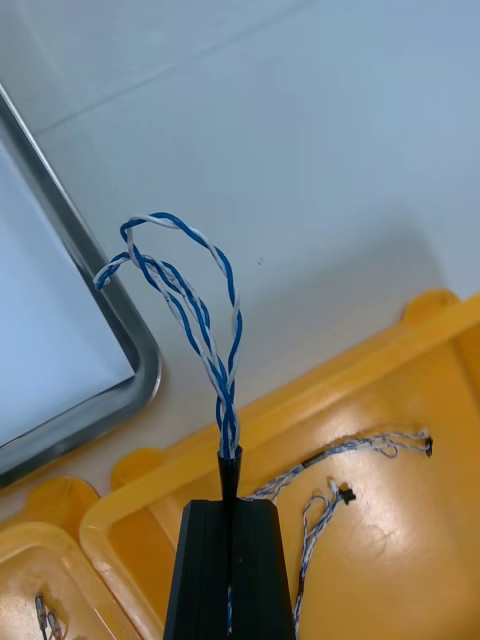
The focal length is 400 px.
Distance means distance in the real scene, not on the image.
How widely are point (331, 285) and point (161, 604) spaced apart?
24.0cm

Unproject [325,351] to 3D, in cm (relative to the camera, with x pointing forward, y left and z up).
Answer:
(29.6, -7.0, -2.4)

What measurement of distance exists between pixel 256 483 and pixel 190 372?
100 mm

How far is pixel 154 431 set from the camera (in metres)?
0.288

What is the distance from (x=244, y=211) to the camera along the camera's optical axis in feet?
0.902

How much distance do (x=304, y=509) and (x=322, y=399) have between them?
0.424ft

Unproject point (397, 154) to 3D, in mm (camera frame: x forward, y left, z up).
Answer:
(282, -119, 119)

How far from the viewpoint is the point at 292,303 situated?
0.944 ft

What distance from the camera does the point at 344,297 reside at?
0.957 feet

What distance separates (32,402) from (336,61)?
31.6 cm

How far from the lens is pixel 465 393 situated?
1.024 feet

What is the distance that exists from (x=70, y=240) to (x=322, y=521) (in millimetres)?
282

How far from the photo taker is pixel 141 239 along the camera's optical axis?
0.270 m

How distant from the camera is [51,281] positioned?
0.867ft

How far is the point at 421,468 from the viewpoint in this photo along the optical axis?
315 millimetres

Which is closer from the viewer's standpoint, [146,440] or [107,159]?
[107,159]

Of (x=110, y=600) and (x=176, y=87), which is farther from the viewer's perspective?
(x=176, y=87)

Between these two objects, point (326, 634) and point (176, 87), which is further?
point (326, 634)

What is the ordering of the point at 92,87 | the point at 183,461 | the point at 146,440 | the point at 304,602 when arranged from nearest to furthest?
1. the point at 183,461
2. the point at 92,87
3. the point at 146,440
4. the point at 304,602

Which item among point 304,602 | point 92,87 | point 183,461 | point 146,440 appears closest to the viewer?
point 183,461

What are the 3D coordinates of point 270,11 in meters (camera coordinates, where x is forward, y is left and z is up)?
(0.259, -0.026, 0.205)

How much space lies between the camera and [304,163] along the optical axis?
0.275 meters

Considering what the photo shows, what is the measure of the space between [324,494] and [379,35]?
33.7cm
